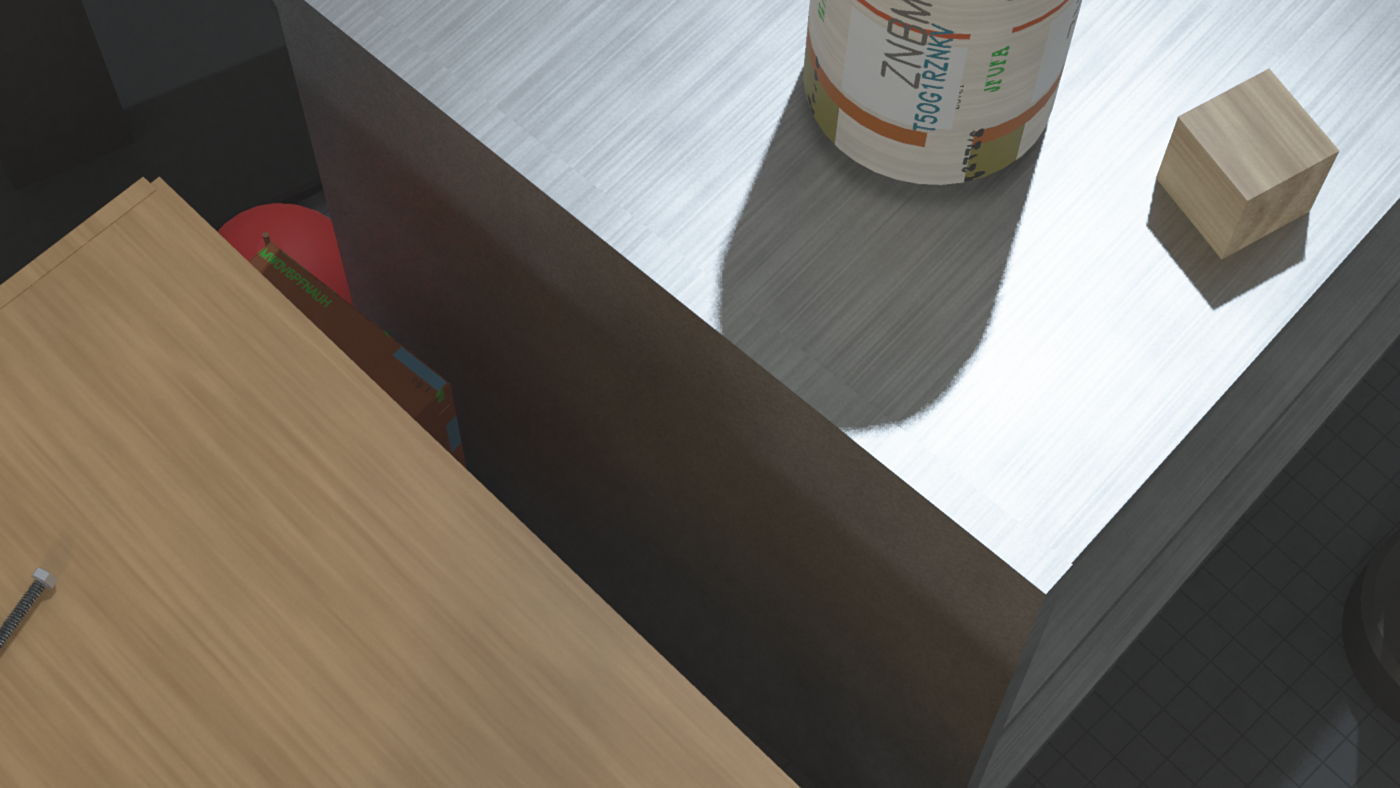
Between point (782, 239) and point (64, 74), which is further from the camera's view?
point (64, 74)

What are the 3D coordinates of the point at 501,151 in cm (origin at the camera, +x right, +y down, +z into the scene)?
(-5.7, -7.0, 65.1)

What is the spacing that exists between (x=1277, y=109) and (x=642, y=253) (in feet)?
0.590

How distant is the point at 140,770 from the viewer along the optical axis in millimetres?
588

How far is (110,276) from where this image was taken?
0.653 m

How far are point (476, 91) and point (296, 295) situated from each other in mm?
143

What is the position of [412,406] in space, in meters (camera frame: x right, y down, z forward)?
(-0.096, 0.004, 0.753)

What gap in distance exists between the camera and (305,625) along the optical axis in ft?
1.989

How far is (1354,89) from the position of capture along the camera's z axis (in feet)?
2.182

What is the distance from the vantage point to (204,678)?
599mm

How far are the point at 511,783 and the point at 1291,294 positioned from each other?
0.255 m

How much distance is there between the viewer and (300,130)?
39.00 inches

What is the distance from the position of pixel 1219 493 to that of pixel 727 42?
0.351 m

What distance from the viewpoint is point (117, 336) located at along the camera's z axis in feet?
2.115

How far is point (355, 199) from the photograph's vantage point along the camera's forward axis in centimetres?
77.1

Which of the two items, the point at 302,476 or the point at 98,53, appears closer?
the point at 302,476

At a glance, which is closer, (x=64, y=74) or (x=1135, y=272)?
(x=1135, y=272)
